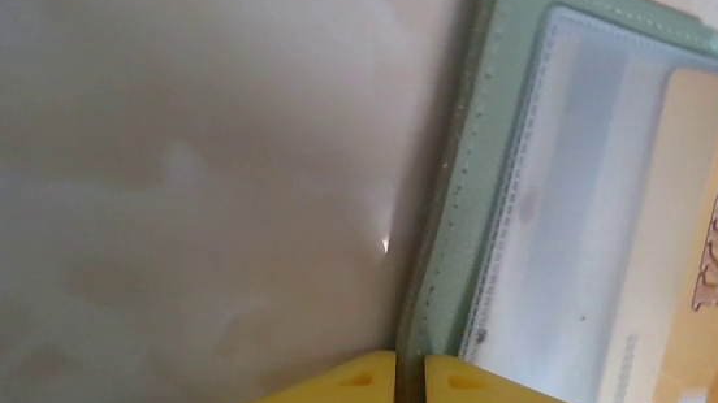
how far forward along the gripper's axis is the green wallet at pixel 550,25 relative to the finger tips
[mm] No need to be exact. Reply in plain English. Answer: Estimated 18mm.
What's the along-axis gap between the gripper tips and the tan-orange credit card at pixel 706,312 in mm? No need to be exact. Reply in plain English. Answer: 25mm or so.
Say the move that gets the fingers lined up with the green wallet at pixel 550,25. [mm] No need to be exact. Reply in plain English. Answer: 22mm to the right and 60mm up should do it.
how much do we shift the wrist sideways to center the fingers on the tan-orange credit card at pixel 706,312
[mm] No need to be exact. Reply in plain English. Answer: Maybe 68mm to the right.
